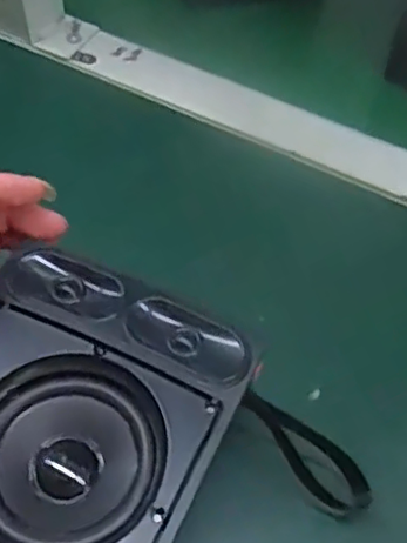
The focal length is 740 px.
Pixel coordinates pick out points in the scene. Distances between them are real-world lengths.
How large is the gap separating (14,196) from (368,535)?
224 millimetres

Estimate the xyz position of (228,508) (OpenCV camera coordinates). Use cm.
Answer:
(1.1, 10.9, 34.3)

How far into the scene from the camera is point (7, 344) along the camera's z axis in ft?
0.996

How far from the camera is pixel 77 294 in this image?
12.59 inches

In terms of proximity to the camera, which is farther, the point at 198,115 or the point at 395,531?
the point at 198,115

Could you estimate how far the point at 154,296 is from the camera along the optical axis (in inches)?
12.28

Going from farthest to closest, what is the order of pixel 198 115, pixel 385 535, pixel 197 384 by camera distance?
pixel 198 115 > pixel 385 535 > pixel 197 384

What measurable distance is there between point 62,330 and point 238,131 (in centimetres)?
22.5

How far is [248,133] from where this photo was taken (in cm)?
48.2

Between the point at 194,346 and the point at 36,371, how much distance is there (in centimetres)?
6.5

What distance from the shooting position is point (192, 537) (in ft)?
1.092

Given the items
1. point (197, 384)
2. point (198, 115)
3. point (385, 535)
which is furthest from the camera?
point (198, 115)

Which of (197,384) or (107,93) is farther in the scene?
(107,93)

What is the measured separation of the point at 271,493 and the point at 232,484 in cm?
1.9

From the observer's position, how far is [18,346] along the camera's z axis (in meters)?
0.303

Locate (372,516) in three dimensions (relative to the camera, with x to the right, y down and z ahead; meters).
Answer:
(0.079, 0.115, 0.347)

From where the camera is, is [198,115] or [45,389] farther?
[198,115]

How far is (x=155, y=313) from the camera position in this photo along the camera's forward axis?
30.8cm

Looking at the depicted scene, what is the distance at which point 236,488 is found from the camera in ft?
1.136

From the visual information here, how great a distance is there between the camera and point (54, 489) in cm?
29.7

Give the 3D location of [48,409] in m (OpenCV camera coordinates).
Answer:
(-0.063, 0.056, 0.301)
